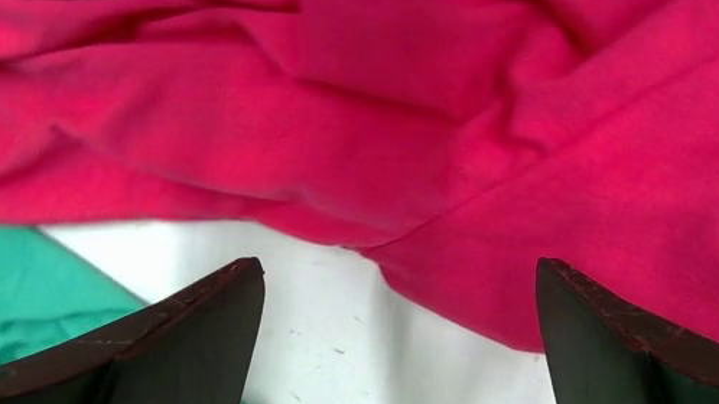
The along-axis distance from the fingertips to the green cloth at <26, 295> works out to 48 mm.
